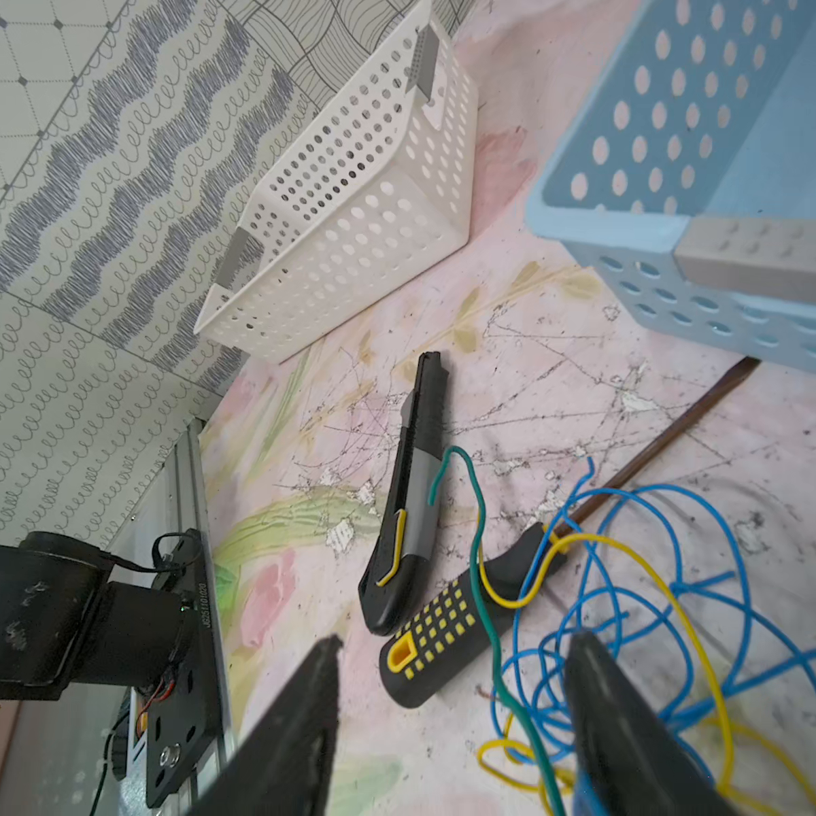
Operator: How far forward of the tool tip is the screwdriver at pixel <440, 630>, along the tool axis? No need to be exact. Answer in a sentence.
Robot: The approach-axis offset between the TCP and the screwdriver at pixel <440, 630> is 62 mm.
Operator: With a tolerance of 40 mm, is the gripper pointed at the screwdriver at pixel <440, 630>? Answer yes or no.
Robot: No
